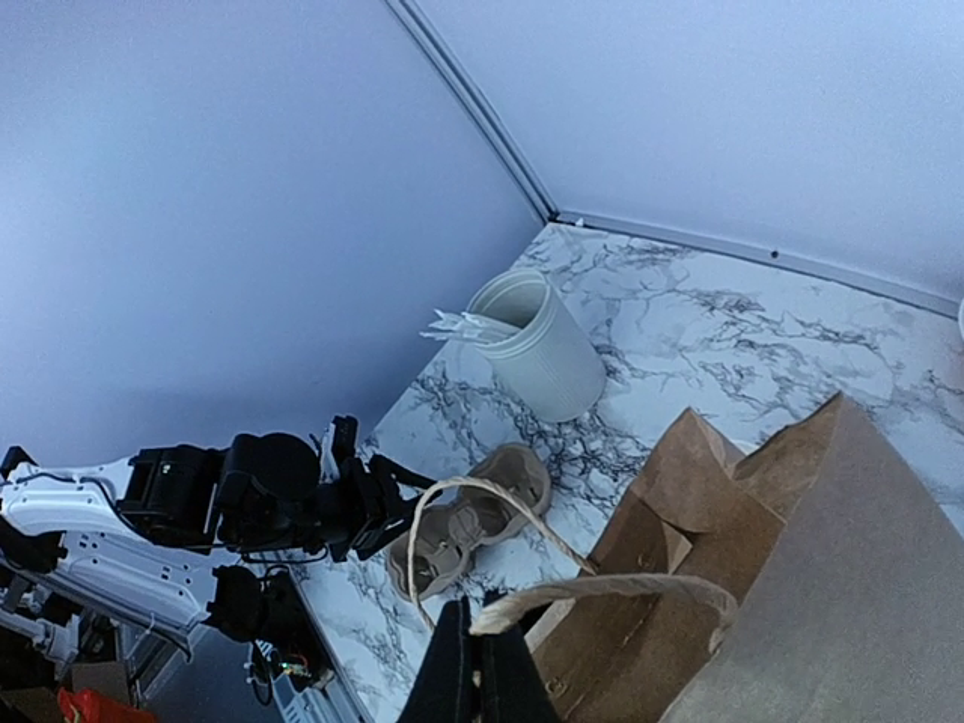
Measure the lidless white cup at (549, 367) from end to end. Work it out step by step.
Actual size: about 18.3 cm
Endpoints: (490, 282), (581, 414)
Size in the image = sqrt((581 - 490)^2 + (414 - 282)^2) = 160 px
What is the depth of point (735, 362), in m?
0.51
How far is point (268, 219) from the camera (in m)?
0.67
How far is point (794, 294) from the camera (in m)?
0.51
